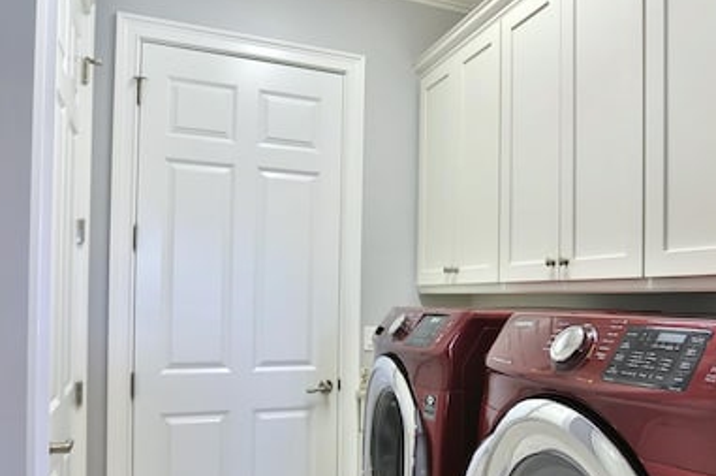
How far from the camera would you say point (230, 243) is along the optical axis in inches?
101

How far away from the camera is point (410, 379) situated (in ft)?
5.51

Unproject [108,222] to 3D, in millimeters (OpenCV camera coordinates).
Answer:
(-932, -48, 2424)

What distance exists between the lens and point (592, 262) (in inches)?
67.0

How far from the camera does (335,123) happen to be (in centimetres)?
276

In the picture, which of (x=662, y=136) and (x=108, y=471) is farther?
(x=108, y=471)

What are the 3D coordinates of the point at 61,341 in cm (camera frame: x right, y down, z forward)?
(-84, 30, 181)

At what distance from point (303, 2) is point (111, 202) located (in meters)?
1.15

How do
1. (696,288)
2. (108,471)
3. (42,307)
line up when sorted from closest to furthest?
(42,307), (696,288), (108,471)

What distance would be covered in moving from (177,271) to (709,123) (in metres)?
1.91

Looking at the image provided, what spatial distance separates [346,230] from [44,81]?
2220mm

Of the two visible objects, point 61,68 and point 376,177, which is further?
point 376,177

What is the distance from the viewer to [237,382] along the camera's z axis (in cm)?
252

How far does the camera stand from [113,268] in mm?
2401

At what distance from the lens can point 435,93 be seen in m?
2.74

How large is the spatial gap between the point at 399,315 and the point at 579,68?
36.0 inches

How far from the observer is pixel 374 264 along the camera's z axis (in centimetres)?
275

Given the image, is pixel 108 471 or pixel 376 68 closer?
pixel 108 471

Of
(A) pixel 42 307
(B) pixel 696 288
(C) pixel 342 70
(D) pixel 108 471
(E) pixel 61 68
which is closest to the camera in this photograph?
(A) pixel 42 307

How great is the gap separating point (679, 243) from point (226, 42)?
1.92 metres

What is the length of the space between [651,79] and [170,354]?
6.32 ft

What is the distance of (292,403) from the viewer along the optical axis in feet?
8.47

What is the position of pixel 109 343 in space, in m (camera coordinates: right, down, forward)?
(-0.92, 0.40, 2.37)
